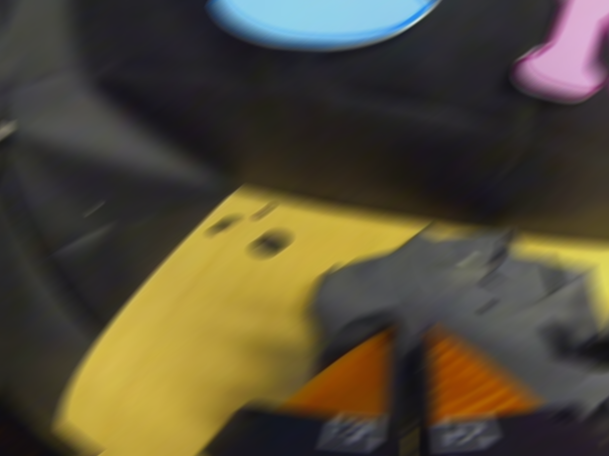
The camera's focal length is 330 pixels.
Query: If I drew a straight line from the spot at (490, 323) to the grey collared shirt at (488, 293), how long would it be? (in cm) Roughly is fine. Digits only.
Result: 6
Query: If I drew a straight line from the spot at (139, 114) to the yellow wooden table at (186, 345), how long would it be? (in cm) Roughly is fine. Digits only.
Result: 44
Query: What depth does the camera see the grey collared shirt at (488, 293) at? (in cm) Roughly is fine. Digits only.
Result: 41
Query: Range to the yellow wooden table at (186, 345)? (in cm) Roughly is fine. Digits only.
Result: 37
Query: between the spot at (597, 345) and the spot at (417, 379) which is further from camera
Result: spot at (597, 345)
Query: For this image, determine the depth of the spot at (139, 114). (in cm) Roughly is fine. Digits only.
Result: 52
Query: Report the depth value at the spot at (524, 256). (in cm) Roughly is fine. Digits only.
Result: 45
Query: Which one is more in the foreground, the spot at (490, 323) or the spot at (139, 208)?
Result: spot at (490, 323)
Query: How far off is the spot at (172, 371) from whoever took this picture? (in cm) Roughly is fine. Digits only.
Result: 33
